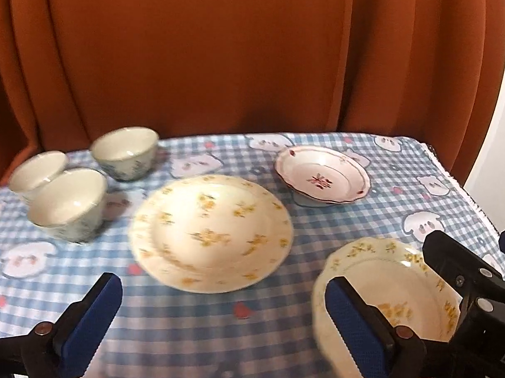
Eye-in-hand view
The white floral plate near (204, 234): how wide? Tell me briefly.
Maybe 0.203 metres.

